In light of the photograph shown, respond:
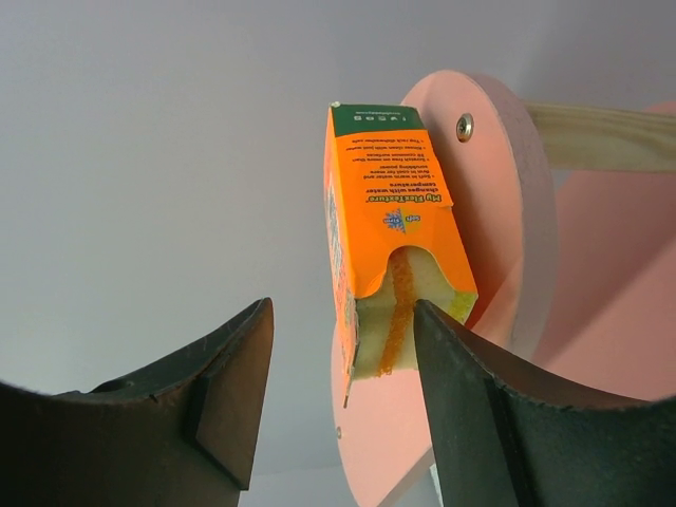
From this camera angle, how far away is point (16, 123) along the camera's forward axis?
363 millimetres

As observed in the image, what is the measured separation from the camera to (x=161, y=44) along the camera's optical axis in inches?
13.16

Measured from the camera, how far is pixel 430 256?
15.5 cm

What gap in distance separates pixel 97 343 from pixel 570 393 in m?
0.639

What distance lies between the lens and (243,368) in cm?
10.6

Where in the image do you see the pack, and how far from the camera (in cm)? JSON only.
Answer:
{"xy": [391, 211], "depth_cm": 16.6}

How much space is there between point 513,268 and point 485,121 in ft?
0.208

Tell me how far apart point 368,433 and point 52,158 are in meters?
0.385

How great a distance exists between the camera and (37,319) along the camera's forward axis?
20.49 inches

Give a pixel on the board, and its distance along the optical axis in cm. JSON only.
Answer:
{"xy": [518, 211], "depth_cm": 15.2}

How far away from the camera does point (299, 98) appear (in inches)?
14.71

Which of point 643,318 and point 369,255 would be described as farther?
point 643,318

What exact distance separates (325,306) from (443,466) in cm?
48.5

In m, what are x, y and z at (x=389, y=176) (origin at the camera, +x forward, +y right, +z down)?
(0.178, 0.018, -0.035)

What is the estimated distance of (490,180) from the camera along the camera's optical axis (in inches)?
6.59

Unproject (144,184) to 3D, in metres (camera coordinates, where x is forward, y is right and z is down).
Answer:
(0.416, -0.204, -0.076)

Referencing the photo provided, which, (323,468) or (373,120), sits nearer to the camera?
(373,120)

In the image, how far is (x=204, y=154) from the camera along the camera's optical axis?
1.313ft

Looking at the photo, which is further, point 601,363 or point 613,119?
point 601,363
